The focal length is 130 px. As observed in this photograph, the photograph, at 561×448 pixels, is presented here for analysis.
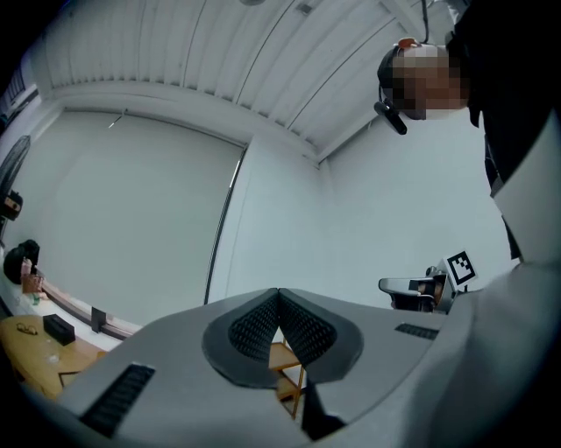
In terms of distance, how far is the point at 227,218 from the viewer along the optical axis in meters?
0.913

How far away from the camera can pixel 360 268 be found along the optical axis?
99.9 cm

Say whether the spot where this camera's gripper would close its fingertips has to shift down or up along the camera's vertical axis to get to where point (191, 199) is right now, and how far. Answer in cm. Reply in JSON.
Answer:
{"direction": "up", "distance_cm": 26.2}

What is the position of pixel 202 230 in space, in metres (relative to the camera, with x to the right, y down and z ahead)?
(-0.591, 0.050, 0.956)

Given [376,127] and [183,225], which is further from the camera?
[376,127]

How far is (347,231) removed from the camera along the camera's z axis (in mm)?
1218

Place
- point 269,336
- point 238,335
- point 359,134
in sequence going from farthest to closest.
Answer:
point 359,134, point 269,336, point 238,335

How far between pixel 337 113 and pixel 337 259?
1.694 metres

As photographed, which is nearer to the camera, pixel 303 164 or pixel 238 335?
pixel 238 335

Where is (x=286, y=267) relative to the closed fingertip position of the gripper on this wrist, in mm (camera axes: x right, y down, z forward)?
(54, 288, 902)

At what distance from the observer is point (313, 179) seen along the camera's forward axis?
158.8cm

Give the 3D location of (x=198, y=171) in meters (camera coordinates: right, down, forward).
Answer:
(-0.734, -0.491, 1.064)

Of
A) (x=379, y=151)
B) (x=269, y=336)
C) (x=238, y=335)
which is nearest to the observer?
(x=238, y=335)

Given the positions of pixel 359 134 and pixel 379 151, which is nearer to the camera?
pixel 379 151

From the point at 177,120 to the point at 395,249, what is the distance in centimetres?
245.6

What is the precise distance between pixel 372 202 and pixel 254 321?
52.78 inches

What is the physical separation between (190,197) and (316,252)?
1214mm

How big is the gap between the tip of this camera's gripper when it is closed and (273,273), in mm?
894

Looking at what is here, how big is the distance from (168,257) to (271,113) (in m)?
1.842

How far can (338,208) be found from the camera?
4.528 ft

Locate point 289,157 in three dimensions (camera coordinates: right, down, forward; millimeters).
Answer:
(137, -817, 1501)

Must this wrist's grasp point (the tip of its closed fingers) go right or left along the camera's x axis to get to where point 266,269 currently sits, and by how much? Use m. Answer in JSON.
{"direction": "left", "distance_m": 0.091}

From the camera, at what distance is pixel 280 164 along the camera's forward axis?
4.493 ft

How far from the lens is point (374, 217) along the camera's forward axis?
1005mm

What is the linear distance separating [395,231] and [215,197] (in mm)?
1510

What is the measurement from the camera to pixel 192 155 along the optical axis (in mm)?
1068

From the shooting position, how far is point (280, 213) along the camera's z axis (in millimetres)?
1160
